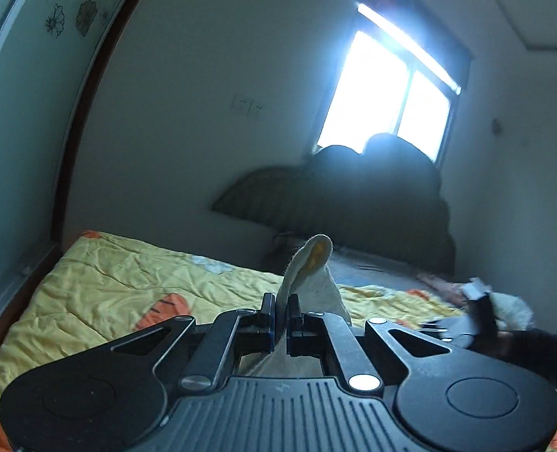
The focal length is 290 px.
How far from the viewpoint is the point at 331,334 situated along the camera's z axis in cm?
8.4

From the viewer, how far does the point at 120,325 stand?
30.4cm

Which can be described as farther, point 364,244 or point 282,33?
point 364,244

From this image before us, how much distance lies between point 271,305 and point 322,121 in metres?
1.454

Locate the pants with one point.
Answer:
[311, 271]

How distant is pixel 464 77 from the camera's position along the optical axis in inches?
68.44

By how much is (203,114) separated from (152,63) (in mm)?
355

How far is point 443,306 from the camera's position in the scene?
3.125 feet

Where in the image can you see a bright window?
(388, 94)

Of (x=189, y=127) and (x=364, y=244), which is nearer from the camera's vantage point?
(x=189, y=127)

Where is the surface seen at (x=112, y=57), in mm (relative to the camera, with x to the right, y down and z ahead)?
(-740, -762, 971)

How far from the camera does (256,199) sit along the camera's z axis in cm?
136.7

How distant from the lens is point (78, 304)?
0.296 m

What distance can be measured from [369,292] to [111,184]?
1.138 metres

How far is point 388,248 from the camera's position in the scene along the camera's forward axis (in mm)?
1770

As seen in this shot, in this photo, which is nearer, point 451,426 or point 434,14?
point 451,426

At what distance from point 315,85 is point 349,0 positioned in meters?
0.654

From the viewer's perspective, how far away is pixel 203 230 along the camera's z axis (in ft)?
4.372

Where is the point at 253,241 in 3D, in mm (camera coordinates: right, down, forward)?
(-122, 77, 1429)
